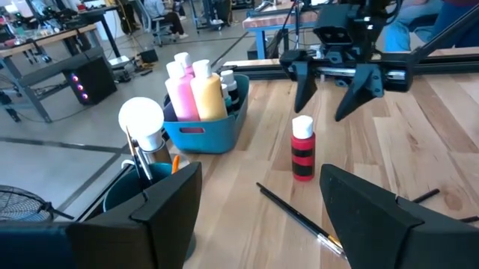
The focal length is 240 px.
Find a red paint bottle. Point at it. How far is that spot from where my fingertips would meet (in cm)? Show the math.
Where the fingertips would meet: at (263, 178), depth ≈ 11.0 cm
Red paint bottle: at (303, 137), depth ≈ 32.2 cm
Forward = object depth - fingertip depth = 32.2 - 11.0 = 21.2 cm
Right of the fingertips ≈ 7.3 cm
Down from the fingertips ≈ -1.7 cm
Distance = √(forward² + right² + down²) = √(21.2² + 7.3² + (-1.7)²) = 22.5 cm
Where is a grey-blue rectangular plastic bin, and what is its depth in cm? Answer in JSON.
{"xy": [213, 140], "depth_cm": 42.8}
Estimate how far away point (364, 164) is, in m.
0.374
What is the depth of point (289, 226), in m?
0.305
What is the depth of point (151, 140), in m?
0.338
